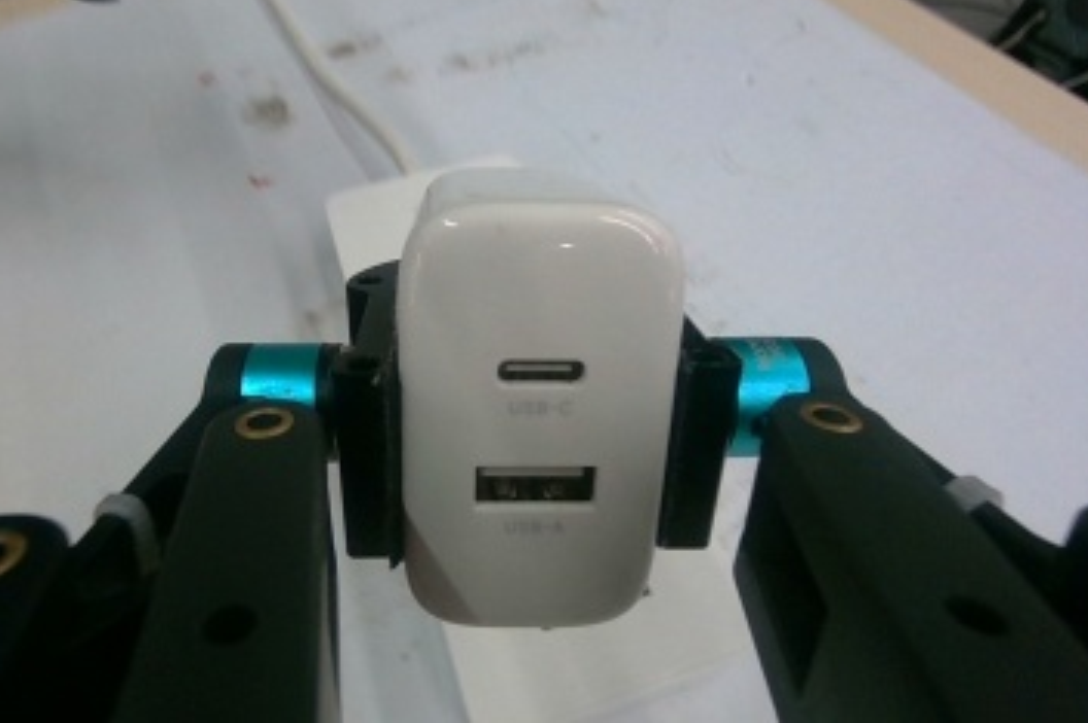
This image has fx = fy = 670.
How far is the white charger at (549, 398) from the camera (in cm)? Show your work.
Actual span: about 3.3 cm
Endpoints: (403, 398), (672, 398)
Apparent span = 672 - 403 = 269 px
Distance from the camera = focal length * actual span / apparent span = 670 * 3.3 / 269 = 8.2 cm
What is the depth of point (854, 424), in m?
0.074
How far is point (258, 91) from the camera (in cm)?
38.3
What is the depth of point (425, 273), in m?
0.079
